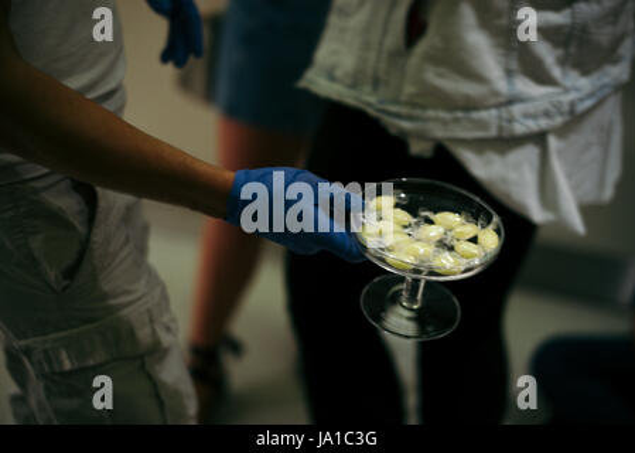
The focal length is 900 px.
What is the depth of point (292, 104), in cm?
131.0
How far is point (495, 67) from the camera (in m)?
0.97
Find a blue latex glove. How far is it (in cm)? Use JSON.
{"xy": [284, 205], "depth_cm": 88.5}
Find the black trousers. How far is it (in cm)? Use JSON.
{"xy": [340, 286], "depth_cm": 109.1}
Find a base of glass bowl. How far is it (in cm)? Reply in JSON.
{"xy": [406, 317], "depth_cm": 96.0}
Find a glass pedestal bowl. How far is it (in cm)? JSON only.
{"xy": [422, 252], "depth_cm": 88.9}
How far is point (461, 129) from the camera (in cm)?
98.9
